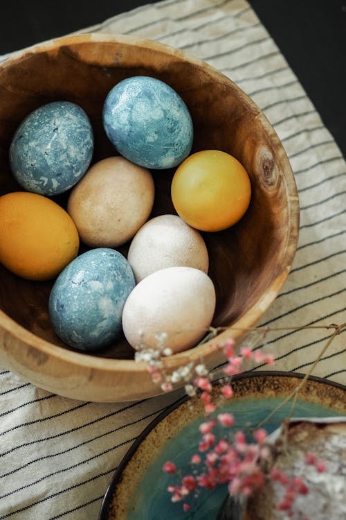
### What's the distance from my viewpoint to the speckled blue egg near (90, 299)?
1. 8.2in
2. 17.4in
2

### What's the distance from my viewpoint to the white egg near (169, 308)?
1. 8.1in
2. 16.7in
2

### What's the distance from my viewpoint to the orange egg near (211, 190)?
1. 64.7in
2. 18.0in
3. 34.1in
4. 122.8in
2

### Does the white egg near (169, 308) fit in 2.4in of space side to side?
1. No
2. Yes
2

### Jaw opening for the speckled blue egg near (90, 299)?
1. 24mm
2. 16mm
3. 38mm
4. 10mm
3

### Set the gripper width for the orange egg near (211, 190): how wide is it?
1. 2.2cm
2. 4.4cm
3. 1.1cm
2

